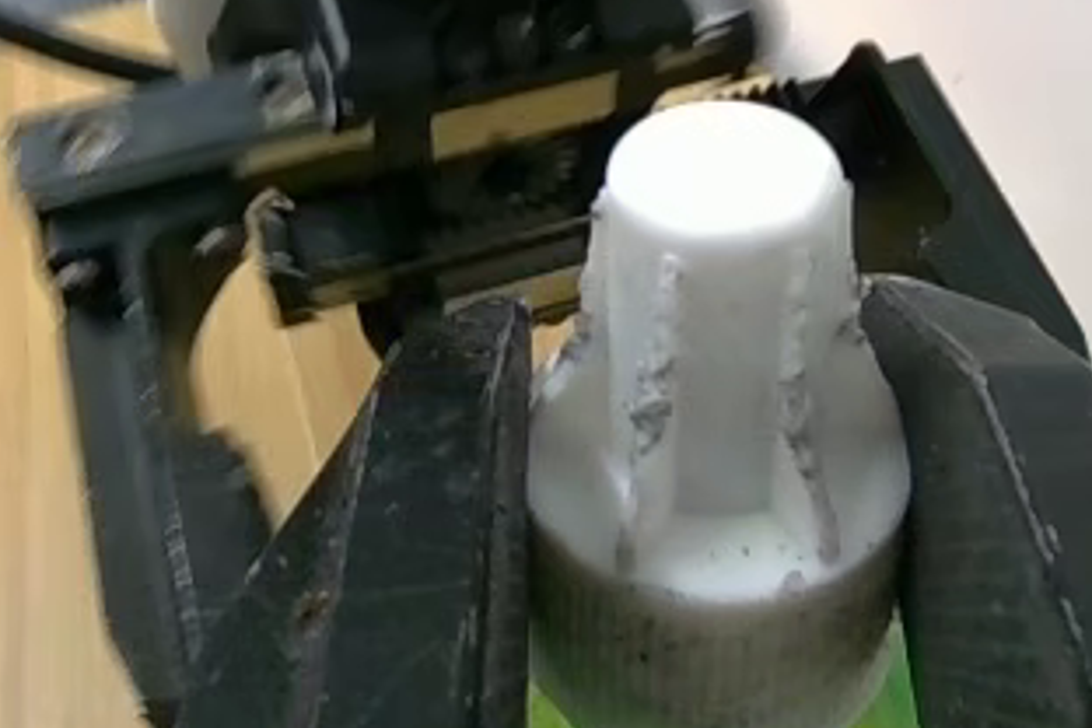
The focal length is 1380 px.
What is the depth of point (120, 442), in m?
0.124
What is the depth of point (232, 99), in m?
0.137
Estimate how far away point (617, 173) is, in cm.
8.2
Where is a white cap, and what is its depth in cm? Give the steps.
Pixel: (715, 474)
Edges: (533, 441), (901, 441)
Size in pixels = 901 - 533 = 368 px
Real size ~ 2.3 cm
Depth = focal length * real size / size in pixels = 1380 * 2.3 / 368 = 8.6 cm
